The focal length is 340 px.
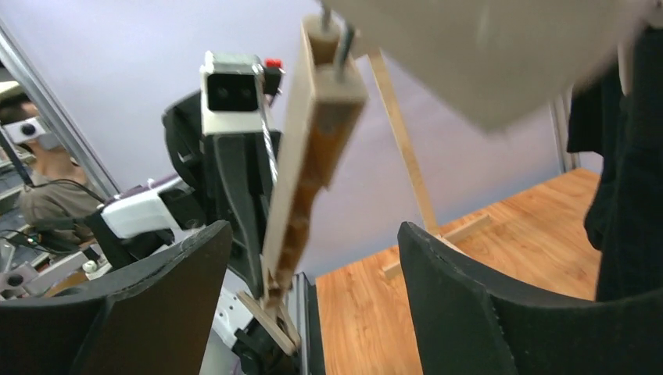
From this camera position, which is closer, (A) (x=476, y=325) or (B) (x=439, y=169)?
(A) (x=476, y=325)

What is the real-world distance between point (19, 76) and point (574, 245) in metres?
1.111

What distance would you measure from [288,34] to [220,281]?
2.121 ft

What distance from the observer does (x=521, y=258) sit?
633mm

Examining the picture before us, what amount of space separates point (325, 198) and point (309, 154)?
2.327 feet

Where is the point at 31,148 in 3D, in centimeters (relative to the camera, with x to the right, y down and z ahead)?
(-60.0, -7.5, 67.3)

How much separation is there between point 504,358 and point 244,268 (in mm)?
194

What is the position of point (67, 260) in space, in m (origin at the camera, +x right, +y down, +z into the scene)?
(-0.556, 0.160, 0.709)

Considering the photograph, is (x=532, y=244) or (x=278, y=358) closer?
(x=278, y=358)

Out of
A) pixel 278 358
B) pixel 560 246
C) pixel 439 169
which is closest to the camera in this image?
pixel 278 358

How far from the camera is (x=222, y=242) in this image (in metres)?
0.134

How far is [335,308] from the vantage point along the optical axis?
71.5cm

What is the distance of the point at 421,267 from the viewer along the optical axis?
0.113m

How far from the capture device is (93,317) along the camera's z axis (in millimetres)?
62

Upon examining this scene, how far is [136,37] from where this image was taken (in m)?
0.661

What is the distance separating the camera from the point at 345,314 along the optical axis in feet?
2.262

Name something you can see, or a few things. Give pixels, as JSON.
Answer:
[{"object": "hanger", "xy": [308, 164]}]

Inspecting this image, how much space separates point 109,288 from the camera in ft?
0.244
